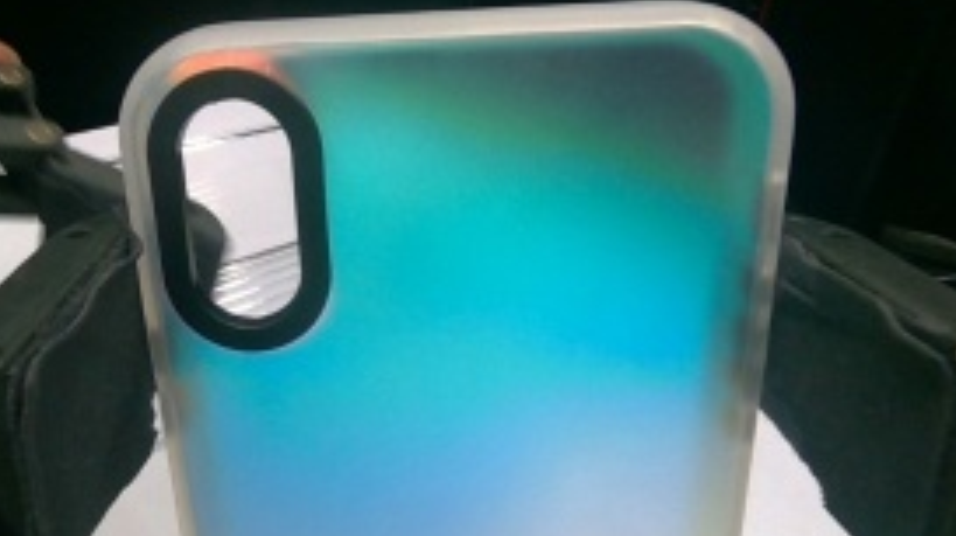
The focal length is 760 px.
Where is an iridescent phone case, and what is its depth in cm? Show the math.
Position in the image: (463, 425)
Edges: (148, 311), (765, 311)
Size in pixels = 765 - 148 = 617 px
Actual size ≈ 7.0 cm
Distance = focal length · actual size / size in pixels = 760 · 7.0 / 617 = 8.6 cm
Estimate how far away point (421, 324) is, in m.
0.09
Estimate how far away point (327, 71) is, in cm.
7.9
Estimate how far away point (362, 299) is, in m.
0.09
